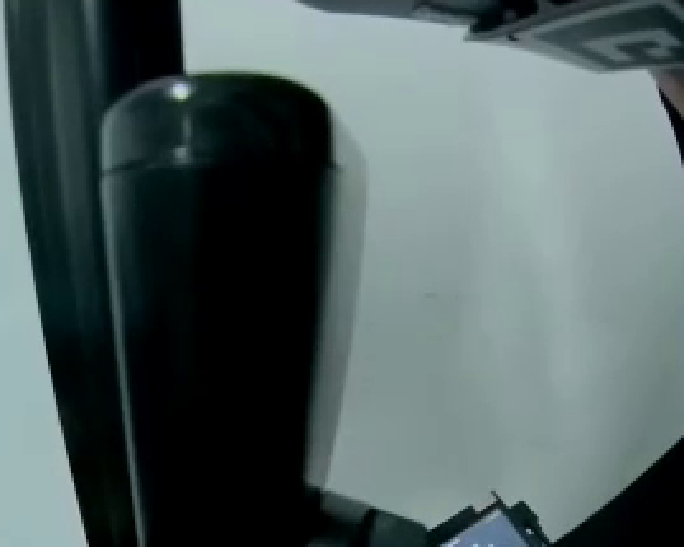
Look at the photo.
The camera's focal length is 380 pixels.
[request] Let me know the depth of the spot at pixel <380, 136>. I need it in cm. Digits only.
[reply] 55.8
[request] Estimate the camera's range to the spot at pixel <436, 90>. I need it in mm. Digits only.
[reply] 543
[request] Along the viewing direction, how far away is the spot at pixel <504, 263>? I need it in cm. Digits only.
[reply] 55.9
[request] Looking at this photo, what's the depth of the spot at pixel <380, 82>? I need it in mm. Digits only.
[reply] 549
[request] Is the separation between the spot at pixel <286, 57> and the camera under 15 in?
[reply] Nope.
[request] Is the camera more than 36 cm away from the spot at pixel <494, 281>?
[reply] Yep.
